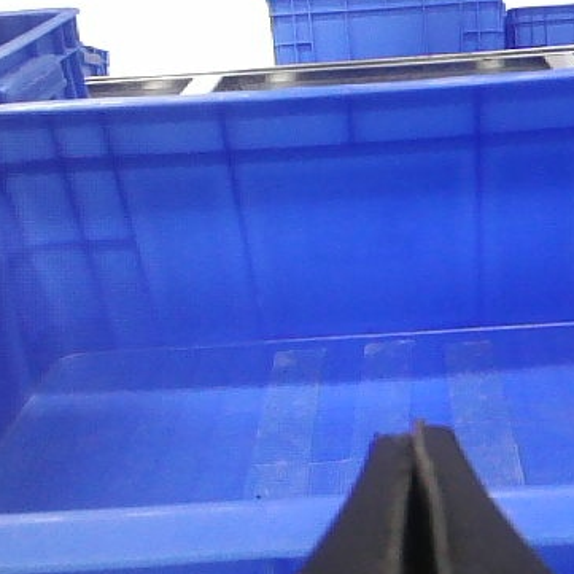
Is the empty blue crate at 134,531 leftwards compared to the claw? yep
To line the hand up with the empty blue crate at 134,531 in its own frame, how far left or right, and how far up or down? left 5.4 centimetres and down 2.9 centimetres
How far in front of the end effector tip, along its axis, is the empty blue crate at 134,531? 2.7 centimetres
